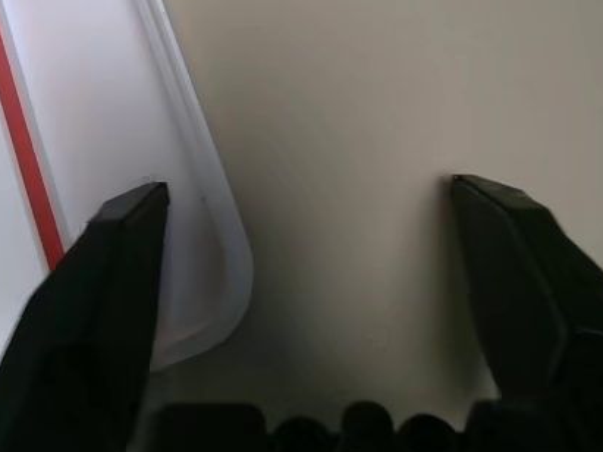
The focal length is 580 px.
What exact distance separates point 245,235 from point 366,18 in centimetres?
5.4

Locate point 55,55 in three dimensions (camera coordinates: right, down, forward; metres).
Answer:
(-0.058, -0.040, 0.130)

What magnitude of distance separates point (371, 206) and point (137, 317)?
0.176 ft

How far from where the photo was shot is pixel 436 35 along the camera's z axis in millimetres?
123

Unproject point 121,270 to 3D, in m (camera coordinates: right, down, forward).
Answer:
(-0.027, 0.007, 0.086)

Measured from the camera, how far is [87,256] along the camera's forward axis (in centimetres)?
8.5

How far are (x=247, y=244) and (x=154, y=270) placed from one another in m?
0.024

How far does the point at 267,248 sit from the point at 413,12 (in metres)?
0.060

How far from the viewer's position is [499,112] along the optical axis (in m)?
0.122

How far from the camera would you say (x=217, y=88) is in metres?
0.125

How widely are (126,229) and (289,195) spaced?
0.135ft

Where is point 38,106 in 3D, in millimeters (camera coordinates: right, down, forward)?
(-61, -28, 129)

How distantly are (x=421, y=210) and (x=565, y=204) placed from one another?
0.029m

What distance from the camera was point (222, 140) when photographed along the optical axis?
0.410ft

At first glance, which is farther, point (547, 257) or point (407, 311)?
point (407, 311)

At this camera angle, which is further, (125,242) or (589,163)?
(589,163)

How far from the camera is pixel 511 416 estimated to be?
0.066 m

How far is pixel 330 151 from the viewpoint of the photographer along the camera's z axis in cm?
12.3

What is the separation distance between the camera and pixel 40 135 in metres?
0.128

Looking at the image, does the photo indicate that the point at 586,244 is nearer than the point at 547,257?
No

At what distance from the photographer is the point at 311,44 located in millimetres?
124
